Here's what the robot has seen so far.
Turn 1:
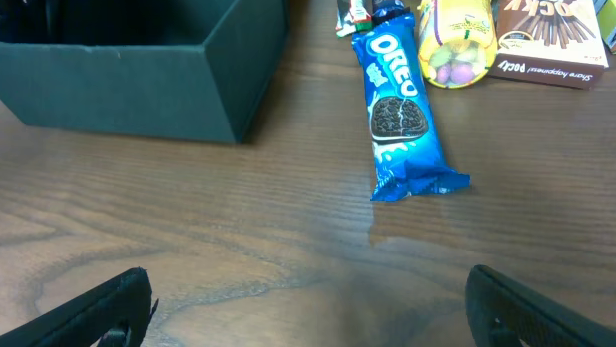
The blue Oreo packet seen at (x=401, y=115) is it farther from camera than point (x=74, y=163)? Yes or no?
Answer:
no
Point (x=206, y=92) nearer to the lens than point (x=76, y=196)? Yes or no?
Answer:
yes
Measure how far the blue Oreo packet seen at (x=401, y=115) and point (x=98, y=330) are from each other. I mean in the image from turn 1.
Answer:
0.190 meters
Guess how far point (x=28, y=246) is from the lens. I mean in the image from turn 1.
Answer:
0.236 meters
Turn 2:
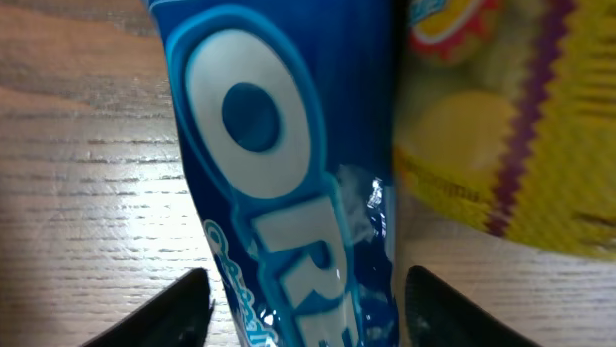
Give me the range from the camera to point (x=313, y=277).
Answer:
0.077 meters
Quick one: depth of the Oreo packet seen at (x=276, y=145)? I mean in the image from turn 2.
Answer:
0.065 meters
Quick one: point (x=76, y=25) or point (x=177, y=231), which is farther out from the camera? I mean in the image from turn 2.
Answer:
point (x=177, y=231)
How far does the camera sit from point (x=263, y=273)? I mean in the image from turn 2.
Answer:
0.077 meters
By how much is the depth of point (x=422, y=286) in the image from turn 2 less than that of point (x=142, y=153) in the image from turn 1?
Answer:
0.197 meters
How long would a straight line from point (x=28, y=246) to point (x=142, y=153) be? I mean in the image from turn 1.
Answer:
0.105 meters
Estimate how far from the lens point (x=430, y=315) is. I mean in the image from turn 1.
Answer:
0.180 meters
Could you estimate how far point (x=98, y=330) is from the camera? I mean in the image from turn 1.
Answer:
0.074 meters
